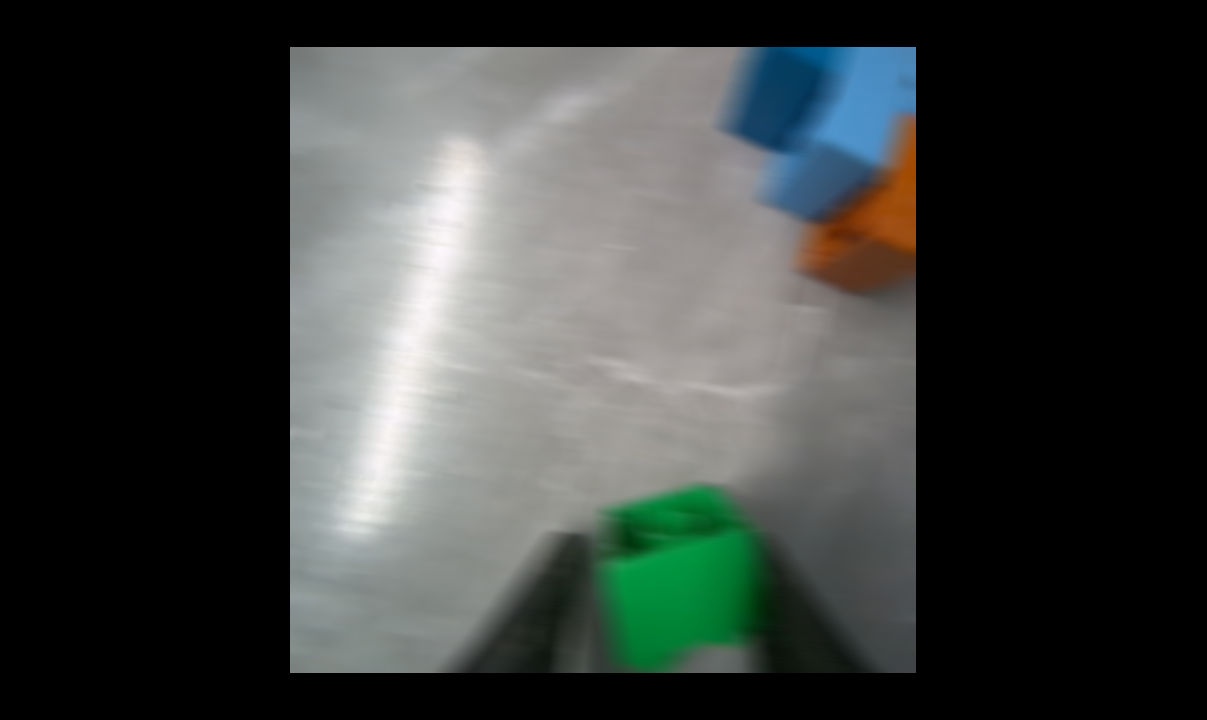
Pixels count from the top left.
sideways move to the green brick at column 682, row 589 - right: 5 mm
